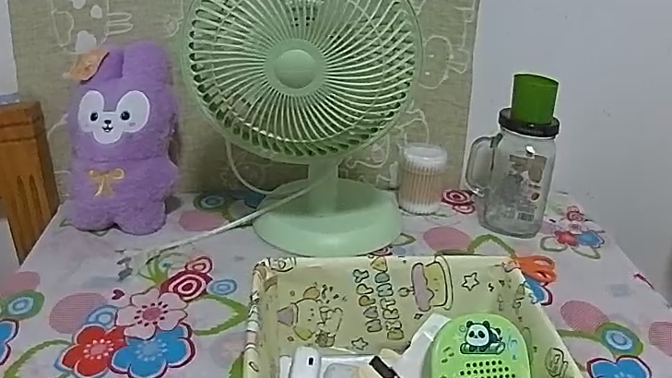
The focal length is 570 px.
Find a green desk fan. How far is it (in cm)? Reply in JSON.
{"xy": [305, 83], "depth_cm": 46.1}
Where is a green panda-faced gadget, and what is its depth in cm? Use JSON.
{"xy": [480, 360], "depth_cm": 34.5}
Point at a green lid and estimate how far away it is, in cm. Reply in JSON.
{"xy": [535, 100], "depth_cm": 56.6}
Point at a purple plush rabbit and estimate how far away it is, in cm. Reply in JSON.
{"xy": [123, 143], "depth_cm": 59.8}
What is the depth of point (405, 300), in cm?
42.2
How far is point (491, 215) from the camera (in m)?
0.639
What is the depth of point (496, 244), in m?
0.623
